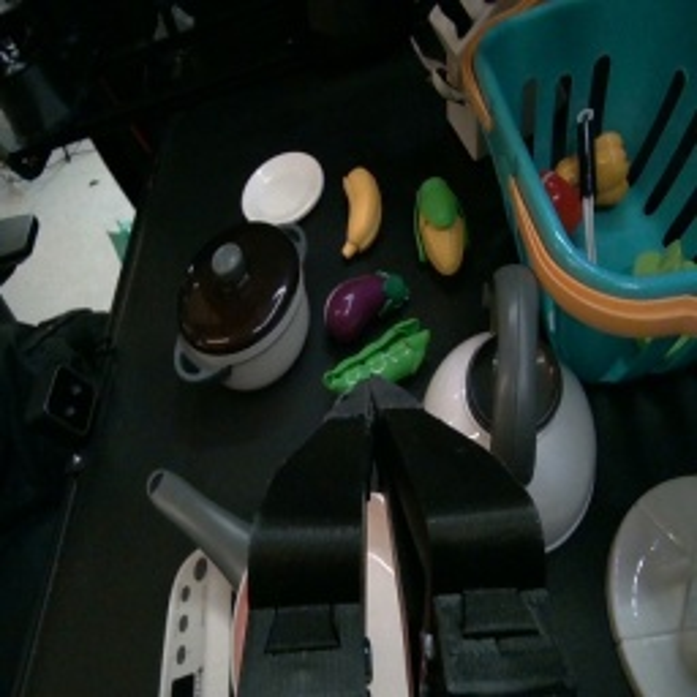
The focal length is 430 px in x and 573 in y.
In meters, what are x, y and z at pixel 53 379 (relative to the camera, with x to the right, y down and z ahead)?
(-0.288, 0.021, 0.413)

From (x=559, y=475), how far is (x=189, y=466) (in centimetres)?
29.5

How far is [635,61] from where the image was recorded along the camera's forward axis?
369 millimetres

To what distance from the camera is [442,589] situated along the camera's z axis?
2.82 inches

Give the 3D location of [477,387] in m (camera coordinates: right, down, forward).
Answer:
(0.080, 0.017, 0.263)

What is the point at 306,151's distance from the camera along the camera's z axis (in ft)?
2.007

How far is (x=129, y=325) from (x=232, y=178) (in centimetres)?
22.4

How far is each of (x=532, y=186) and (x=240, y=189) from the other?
1.429ft

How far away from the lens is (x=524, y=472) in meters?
0.213

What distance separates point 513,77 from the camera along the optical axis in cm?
37.6

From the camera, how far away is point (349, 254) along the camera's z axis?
456 mm

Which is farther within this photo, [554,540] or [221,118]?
[221,118]

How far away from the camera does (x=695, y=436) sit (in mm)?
291

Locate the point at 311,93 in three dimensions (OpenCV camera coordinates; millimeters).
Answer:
(-60, -319, 706)

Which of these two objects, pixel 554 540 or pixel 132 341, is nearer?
pixel 554 540

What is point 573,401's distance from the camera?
266mm

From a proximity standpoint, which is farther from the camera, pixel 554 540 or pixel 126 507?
pixel 126 507

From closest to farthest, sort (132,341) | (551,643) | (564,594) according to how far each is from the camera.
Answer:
(551,643) < (564,594) < (132,341)

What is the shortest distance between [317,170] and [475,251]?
0.238 metres

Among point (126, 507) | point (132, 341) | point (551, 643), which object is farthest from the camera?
point (132, 341)

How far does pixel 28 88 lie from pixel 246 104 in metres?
0.385

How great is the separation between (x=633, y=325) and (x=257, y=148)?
561 millimetres

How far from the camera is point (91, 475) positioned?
40.2 centimetres
